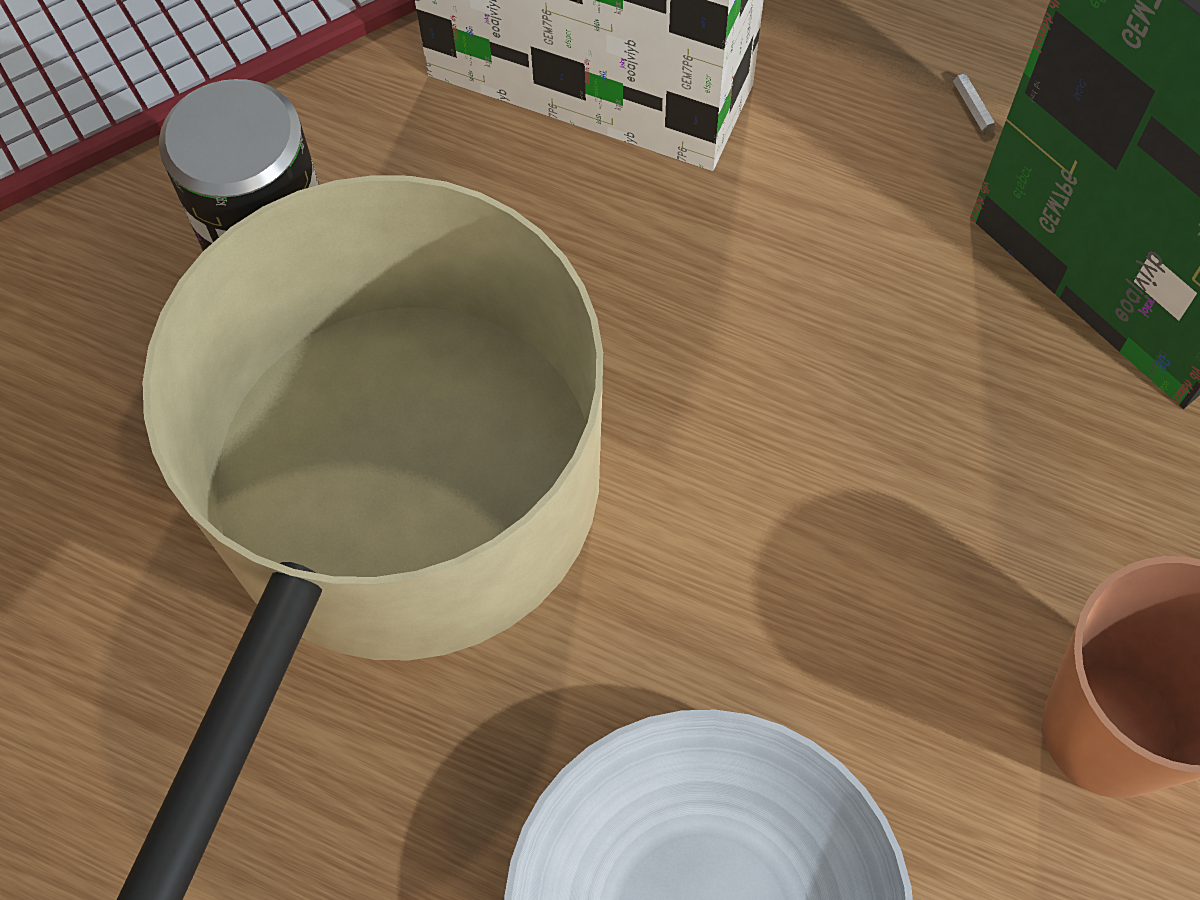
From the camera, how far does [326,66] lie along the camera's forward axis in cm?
89.0

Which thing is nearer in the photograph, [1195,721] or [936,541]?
[1195,721]

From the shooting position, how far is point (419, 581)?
642 millimetres

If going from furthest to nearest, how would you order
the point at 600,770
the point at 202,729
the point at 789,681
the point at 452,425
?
the point at 452,425, the point at 789,681, the point at 600,770, the point at 202,729

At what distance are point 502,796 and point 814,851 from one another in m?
0.143

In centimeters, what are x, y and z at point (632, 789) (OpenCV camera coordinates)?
(1.5, 15.2, 70.0)

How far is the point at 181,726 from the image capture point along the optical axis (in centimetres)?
73.0

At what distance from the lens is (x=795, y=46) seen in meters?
0.892

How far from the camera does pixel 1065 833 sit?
27.74 inches

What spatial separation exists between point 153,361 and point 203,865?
227 millimetres

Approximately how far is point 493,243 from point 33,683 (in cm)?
30.2

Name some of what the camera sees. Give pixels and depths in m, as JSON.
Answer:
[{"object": "cup", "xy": [1131, 683], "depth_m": 0.729}]

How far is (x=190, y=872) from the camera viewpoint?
1.886 ft

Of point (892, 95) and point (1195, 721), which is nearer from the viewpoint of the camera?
point (1195, 721)

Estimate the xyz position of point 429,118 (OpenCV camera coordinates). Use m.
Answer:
(-0.095, -0.185, 0.874)

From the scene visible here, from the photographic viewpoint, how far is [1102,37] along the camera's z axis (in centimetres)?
67.2

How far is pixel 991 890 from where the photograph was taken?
0.695 meters

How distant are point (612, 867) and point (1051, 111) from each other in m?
0.403
